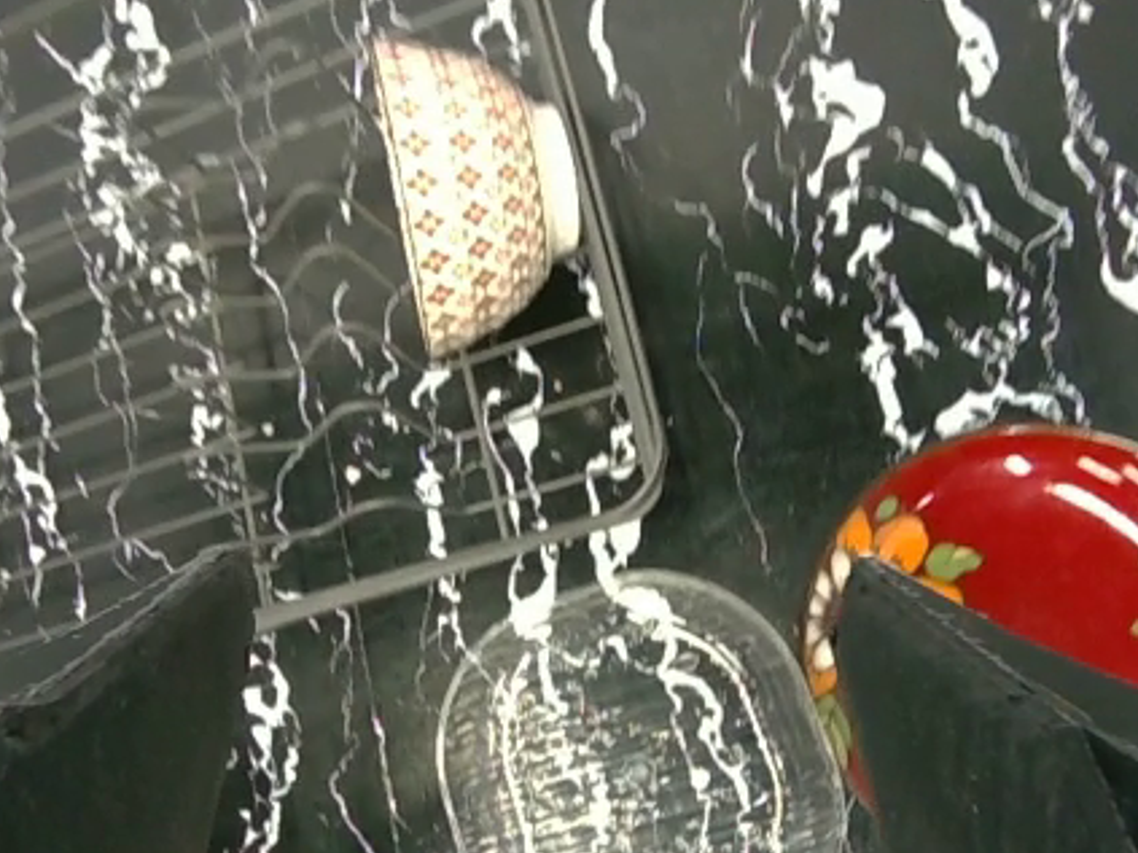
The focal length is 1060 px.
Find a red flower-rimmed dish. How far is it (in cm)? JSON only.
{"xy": [1074, 598], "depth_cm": 36.8}
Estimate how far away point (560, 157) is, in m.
0.36
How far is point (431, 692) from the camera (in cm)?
43.5
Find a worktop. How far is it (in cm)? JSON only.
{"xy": [967, 165], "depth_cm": 41.2}
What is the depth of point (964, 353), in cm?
39.9
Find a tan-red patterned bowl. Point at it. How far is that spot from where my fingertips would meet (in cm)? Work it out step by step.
Where the fingertips would meet: at (533, 585), depth ≈ 14.9 cm
Tan-red patterned bowl: at (469, 195), depth ≈ 34.1 cm
Ahead = object depth − fingertip depth = 34.1 − 14.9 = 19.2 cm
Right of the fingertips ≈ -2.3 cm
Down from the fingertips ≈ -10.1 cm
Total distance = √(ahead² + right² + down²) = √(19.2² + (-2.3)² + (-10.1)²) = 21.8 cm
